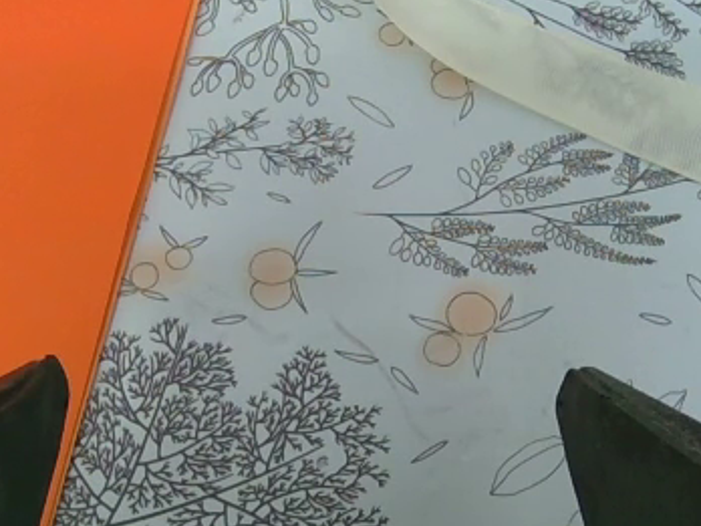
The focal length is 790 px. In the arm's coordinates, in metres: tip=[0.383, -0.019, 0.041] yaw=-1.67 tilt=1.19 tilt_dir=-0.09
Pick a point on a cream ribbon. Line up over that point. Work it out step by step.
Cream ribbon: pixel (637, 105)
Going straight down, the gripper lands at: (314, 411)
Error right in the picture ≈ 0.082 m
Error up in the picture ≈ 0.077 m
Picture right, in the arm's axes = (cos(yaw), sin(yaw)) = (cos(-1.67), sin(-1.67)) = (-0.099, -0.995)
Picture up, in the arm's axes = (-sin(yaw), cos(yaw)) = (0.995, -0.099)
Move = error right * picture right + error up * picture up = 0.082 * (-0.099, -0.995) + 0.077 * (0.995, -0.099) = (0.068, -0.089) m
New position = tip + move = (0.383, -0.019) + (0.068, -0.089) = (0.451, -0.108) m
Distance to move = sqrt(0.068^2 + (-0.089)^2) = 0.112 m
Lined up already (within 0.02 m)? 0.112 >= 0.02, so no
